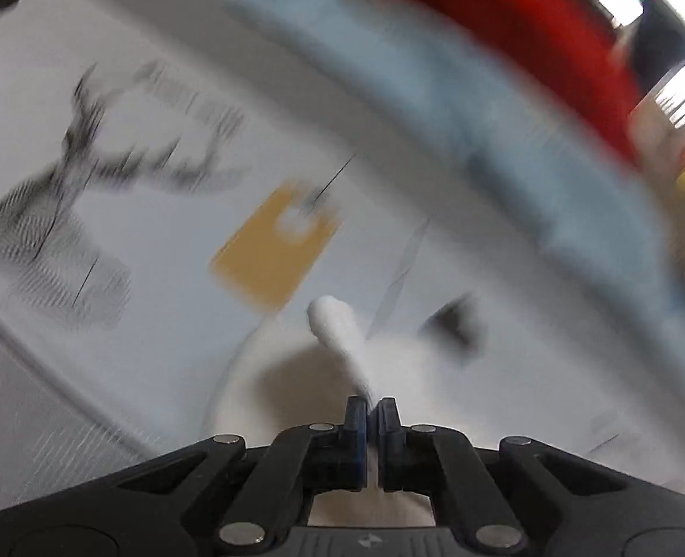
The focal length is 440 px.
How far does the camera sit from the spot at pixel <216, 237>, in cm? 30.2 cm
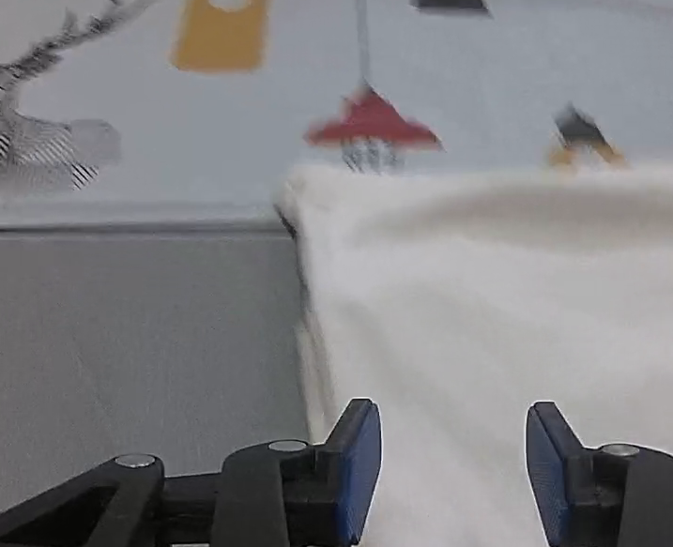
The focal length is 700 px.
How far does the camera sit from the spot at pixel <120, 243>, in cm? 36.1 cm
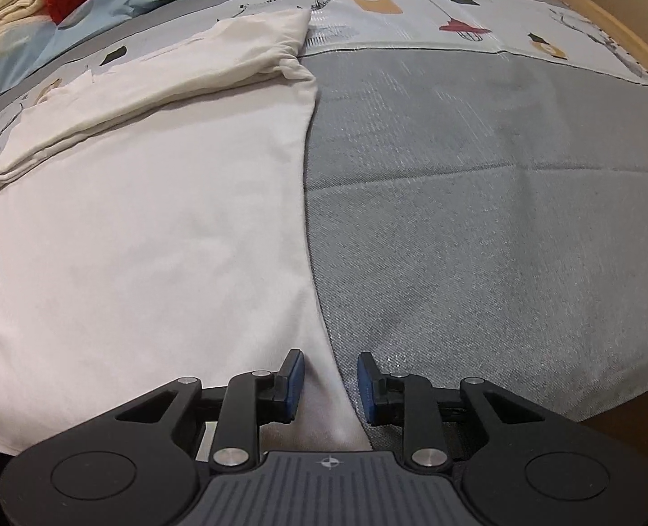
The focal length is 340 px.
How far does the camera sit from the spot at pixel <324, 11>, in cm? 38.8 cm
